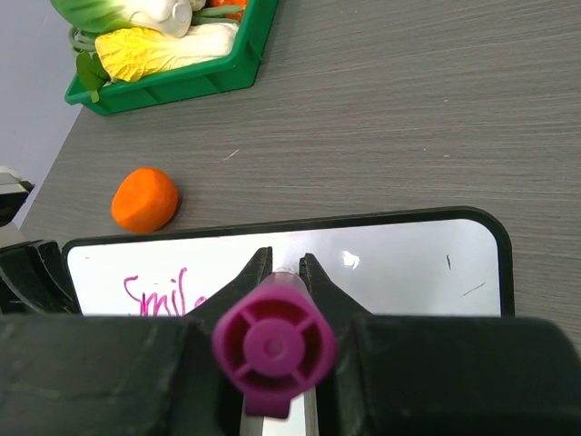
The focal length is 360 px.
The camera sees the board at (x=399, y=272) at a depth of 7.0 in.
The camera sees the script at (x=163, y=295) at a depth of 9.6 in.
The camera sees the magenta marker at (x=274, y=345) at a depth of 2.0 in.
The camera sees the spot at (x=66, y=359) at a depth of 1.2 in.
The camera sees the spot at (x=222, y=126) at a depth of 18.9 in.
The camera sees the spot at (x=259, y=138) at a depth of 17.4 in.
